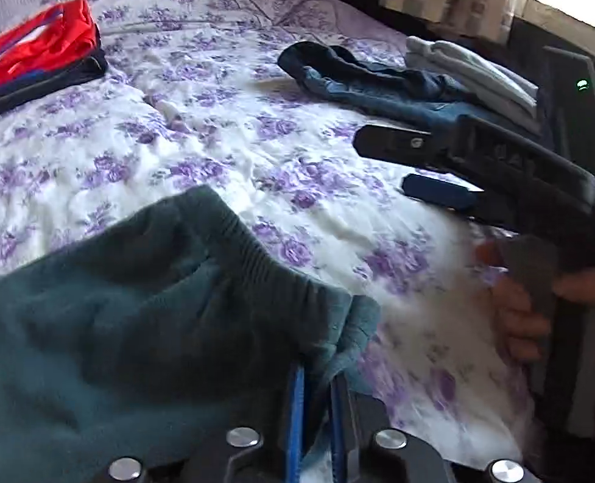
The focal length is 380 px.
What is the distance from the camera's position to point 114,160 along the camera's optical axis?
0.882 feet

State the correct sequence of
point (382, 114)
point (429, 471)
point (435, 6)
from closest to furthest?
point (429, 471)
point (382, 114)
point (435, 6)

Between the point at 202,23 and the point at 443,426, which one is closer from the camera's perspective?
the point at 443,426

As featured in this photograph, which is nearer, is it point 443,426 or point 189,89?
point 443,426

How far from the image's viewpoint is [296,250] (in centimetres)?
21.5

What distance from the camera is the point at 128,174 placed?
10.05 inches

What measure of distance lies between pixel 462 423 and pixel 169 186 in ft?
0.75

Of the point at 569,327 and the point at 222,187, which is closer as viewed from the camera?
the point at 569,327

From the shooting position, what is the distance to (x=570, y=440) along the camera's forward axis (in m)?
0.14

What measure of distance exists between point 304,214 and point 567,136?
16.6 cm

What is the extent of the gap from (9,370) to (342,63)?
419mm

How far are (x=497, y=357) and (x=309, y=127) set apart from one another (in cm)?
25.6

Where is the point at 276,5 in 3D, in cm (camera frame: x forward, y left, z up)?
(71.3, 5.3, 52.8)

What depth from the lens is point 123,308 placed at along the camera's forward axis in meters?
0.15

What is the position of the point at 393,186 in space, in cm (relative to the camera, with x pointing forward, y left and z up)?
(28.0, -7.3, 4.3)

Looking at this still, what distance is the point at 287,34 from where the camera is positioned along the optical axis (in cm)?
65.1

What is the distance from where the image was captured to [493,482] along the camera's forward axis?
0.180 feet

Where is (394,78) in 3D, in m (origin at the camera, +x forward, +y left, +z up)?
(0.386, -0.107, 0.186)

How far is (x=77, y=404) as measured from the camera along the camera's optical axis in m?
0.12

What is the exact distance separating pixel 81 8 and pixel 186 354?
1.779 feet

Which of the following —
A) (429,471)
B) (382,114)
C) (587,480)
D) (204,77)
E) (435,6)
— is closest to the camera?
(429,471)

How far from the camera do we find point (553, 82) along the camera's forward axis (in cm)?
15.1

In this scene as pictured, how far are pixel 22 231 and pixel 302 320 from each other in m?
0.21
